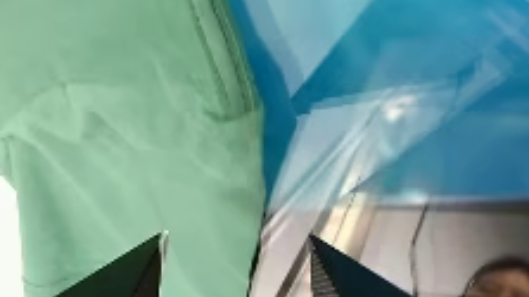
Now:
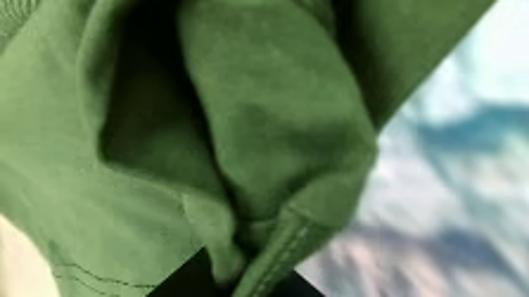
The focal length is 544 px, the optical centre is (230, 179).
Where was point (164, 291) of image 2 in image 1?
on the gripper
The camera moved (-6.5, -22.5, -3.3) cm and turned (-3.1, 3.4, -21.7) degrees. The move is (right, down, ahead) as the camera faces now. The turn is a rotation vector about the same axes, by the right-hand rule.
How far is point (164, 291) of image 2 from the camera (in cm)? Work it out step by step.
Same point in image 1: it moves with the camera, so can't triangulate
Depth by eye ≈ 12.5 cm
